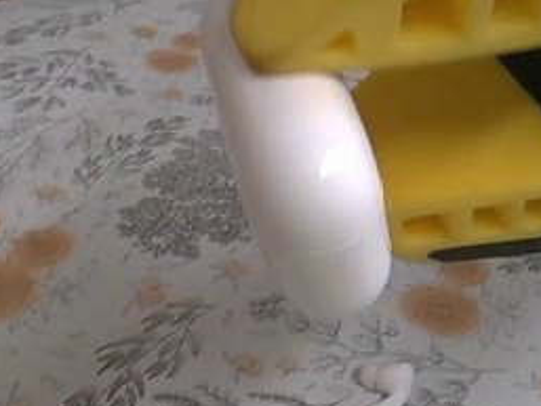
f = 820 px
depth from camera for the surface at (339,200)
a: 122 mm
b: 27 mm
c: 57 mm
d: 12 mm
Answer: a
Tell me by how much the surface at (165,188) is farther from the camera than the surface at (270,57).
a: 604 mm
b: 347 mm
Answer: b
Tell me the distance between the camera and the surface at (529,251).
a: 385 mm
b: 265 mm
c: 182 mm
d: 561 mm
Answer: c
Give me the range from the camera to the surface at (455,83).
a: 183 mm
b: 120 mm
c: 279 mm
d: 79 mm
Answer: a
